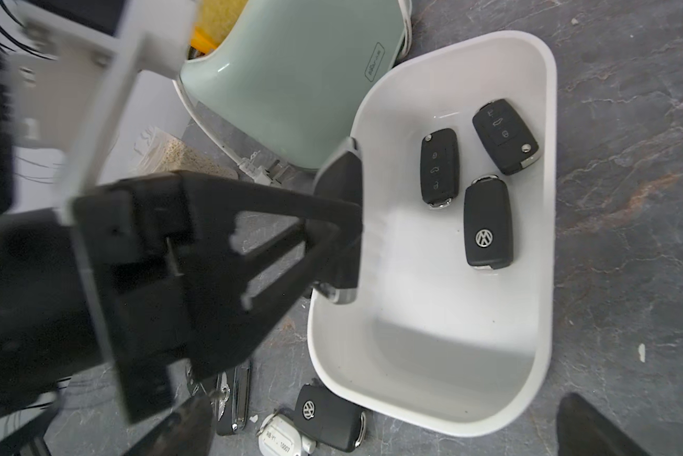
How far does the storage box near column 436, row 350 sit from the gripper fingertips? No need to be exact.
approximately 0.17 metres
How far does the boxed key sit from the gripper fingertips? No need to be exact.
approximately 0.18 metres
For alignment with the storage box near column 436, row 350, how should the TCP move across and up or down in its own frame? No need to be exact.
0.04 metres to the right; 0.12 metres down
